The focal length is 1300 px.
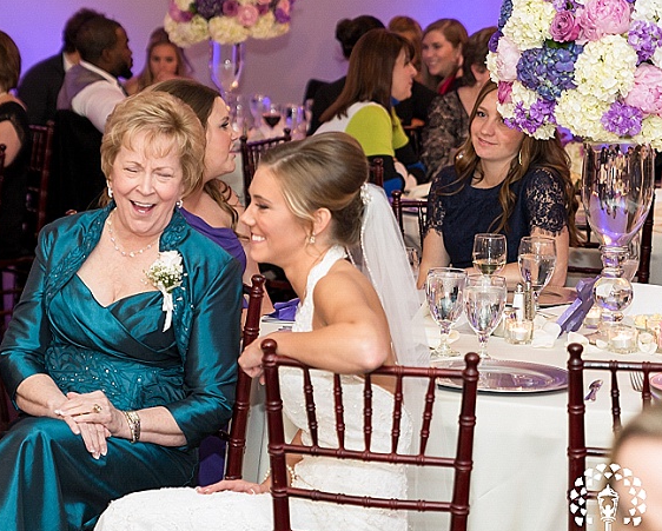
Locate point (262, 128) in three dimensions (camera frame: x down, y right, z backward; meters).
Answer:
(-0.84, -0.42, -7.98)

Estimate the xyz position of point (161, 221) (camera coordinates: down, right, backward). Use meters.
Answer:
(-0.10, -0.39, -2.96)

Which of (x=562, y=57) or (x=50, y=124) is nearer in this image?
(x=562, y=57)

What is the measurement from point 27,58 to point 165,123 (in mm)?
6818

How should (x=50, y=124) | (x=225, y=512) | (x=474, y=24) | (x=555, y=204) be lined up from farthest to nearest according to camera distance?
(x=474, y=24), (x=50, y=124), (x=555, y=204), (x=225, y=512)

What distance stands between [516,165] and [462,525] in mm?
2114

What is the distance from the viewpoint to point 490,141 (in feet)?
13.1

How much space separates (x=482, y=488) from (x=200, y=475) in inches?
48.6

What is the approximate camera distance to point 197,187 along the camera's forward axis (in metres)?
3.71

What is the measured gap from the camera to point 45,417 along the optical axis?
2.77 m

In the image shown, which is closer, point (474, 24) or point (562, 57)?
point (562, 57)

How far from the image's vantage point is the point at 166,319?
292cm

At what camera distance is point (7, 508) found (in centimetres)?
262

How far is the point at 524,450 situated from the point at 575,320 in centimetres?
64

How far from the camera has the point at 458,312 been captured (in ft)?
9.06

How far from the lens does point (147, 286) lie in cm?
295

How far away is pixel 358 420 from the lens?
2535mm

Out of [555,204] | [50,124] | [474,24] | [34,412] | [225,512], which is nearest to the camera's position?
[225,512]

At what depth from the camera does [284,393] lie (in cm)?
264

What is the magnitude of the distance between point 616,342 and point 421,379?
521 mm

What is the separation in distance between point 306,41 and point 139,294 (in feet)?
23.9

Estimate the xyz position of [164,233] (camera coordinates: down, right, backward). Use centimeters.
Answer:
(-7, -38, -298)

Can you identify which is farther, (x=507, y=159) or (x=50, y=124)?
(x=50, y=124)
